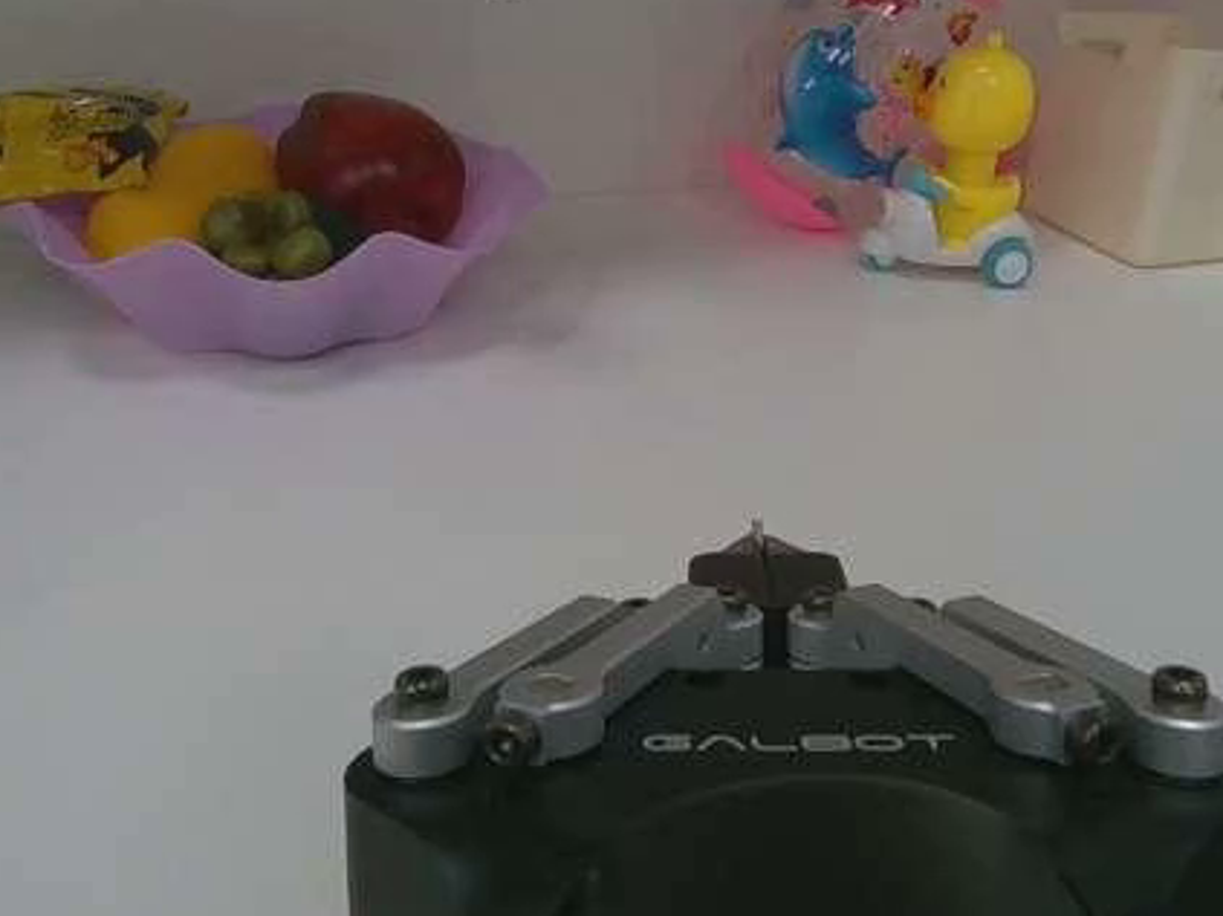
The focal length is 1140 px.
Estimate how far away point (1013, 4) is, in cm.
75.8
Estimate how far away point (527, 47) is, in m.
0.623
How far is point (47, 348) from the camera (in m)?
0.443
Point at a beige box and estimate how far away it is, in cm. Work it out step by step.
Location: (1186, 140)
Edge pixels: (1134, 263), (1187, 44)
Size in the image = √((1187 − 1134)² + (263 − 44)²) = 225 px
True size ≈ 12.1 cm
Depth = focal length × true size ÷ size in the image = 1140 × 12.1 ÷ 225 = 61.3 cm
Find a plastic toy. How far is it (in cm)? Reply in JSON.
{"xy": [975, 122], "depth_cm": 55.2}
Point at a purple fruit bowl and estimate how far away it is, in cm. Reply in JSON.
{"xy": [273, 313], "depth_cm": 41.0}
